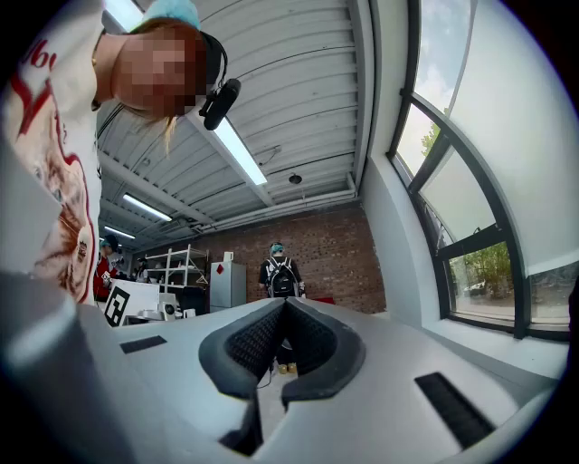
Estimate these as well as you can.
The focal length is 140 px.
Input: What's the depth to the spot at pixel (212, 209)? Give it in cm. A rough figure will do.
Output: The camera is 309 cm from the spot at pixel (212, 209).
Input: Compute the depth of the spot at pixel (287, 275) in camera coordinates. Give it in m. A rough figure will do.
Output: About 1.59 m.
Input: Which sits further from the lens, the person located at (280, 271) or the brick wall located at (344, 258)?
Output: The more distant is the brick wall.
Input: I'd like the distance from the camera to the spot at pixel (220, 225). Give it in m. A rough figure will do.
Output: 3.08 m or so.
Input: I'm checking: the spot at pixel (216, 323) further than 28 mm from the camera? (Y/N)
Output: Y
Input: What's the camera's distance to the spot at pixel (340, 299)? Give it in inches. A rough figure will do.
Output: It's roughly 87 in from the lens.
